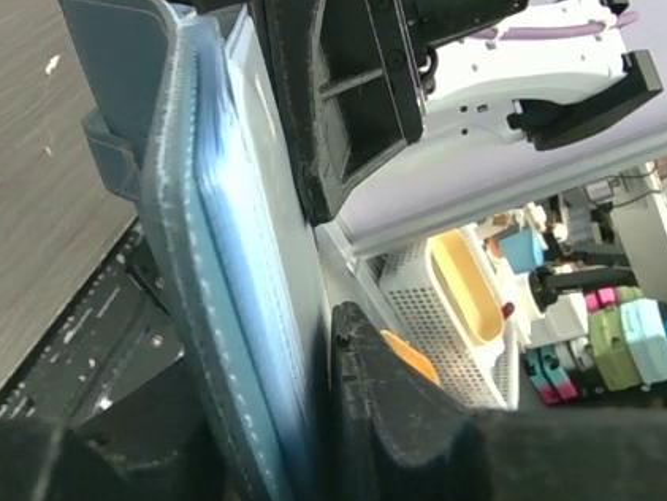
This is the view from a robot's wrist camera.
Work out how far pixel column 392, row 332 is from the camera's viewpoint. It's roughly 1063 millimeters from the lens.
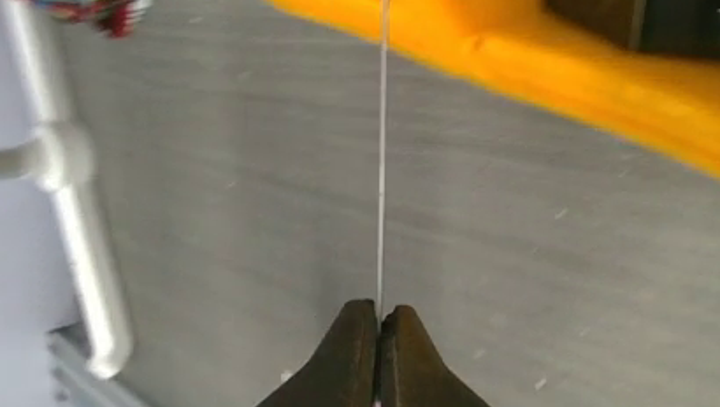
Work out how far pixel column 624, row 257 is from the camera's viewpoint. It's roughly 280 millimeters from the lens.
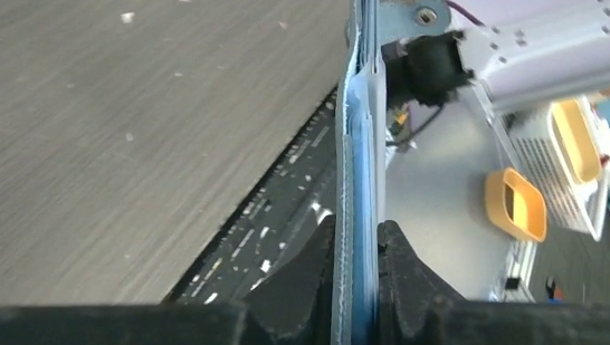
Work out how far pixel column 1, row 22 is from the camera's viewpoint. It's roughly 370 millimeters from the lens.
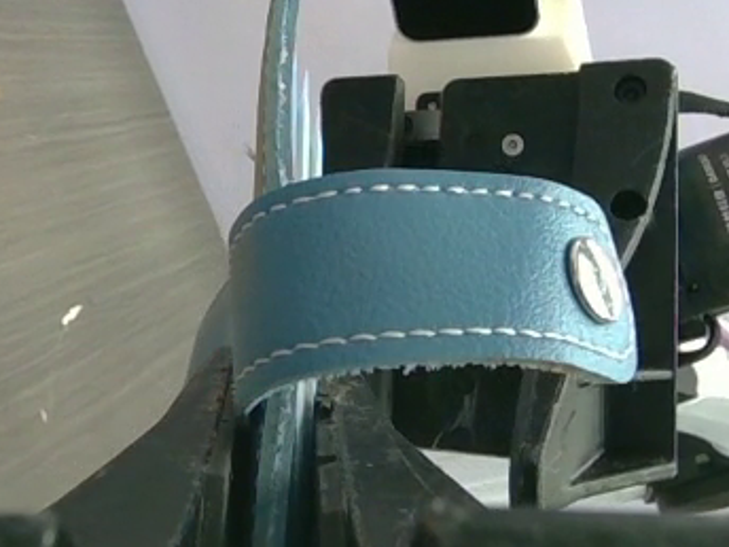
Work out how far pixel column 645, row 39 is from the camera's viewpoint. It's roughly 811 millimeters from the lens.
